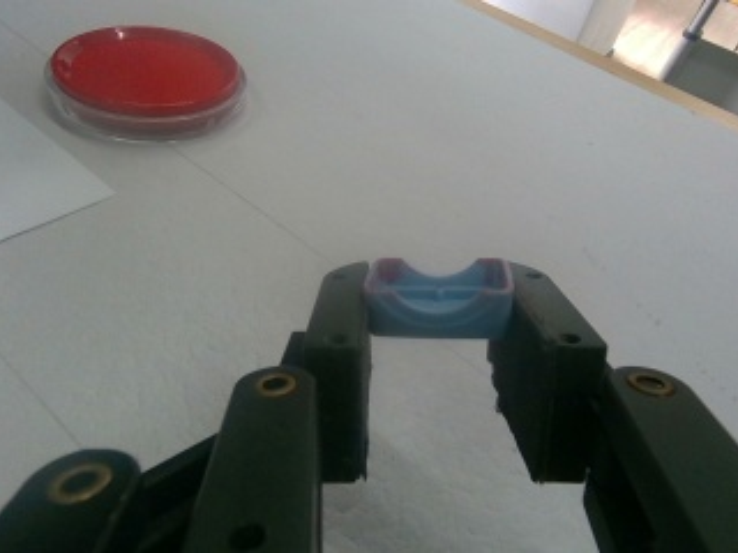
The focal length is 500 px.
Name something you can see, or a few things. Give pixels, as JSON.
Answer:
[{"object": "blue cap", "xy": [439, 302]}]

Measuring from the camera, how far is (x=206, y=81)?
22.3 centimetres

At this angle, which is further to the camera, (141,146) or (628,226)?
(628,226)

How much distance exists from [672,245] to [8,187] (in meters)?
0.267

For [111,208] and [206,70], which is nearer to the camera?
[111,208]

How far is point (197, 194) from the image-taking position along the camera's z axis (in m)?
0.191

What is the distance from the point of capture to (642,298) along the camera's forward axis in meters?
0.194

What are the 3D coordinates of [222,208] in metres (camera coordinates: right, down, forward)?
(-0.054, -0.025, 0.188)

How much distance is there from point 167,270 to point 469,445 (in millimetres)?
108

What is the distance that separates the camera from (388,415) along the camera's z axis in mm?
141

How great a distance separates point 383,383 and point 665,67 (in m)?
1.683

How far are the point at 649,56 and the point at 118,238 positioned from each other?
274.3 centimetres

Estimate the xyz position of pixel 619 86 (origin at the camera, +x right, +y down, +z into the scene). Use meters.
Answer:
(0.173, -0.131, 0.338)

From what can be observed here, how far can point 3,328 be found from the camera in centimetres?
13.9

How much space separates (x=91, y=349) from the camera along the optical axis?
13.9 centimetres

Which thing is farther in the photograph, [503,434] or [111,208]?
[111,208]

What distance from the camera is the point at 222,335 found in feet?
0.492

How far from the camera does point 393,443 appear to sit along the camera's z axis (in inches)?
5.35
